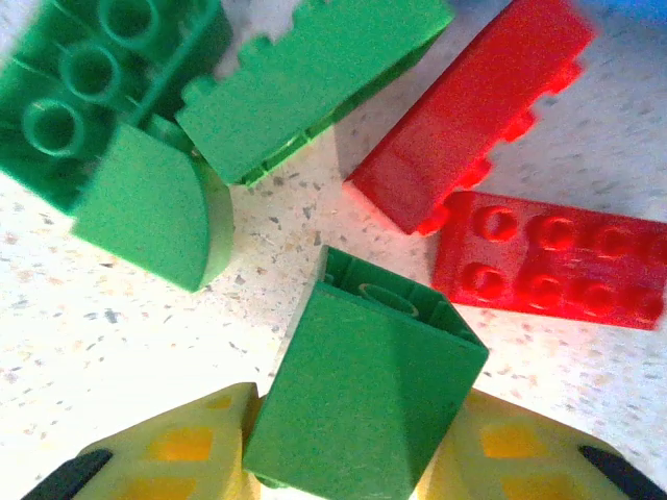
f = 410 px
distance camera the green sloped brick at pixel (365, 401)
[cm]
6.9cm
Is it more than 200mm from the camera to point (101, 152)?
no
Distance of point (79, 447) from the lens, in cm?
13.2cm
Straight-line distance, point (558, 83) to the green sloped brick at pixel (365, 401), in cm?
8.8cm
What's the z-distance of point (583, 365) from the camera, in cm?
13.9cm
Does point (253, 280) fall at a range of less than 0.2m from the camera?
yes
